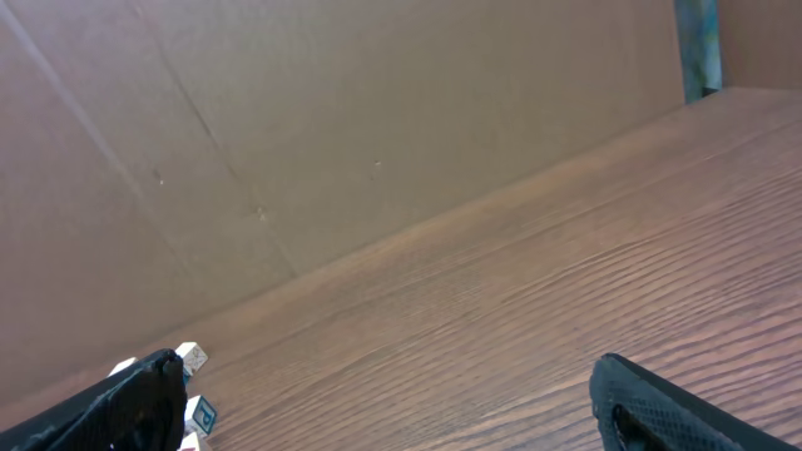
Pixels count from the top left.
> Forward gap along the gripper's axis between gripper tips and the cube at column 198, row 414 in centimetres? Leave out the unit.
21.3
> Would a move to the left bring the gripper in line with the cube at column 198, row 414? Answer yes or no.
yes
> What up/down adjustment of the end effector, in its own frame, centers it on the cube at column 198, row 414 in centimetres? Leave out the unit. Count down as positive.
+26.7
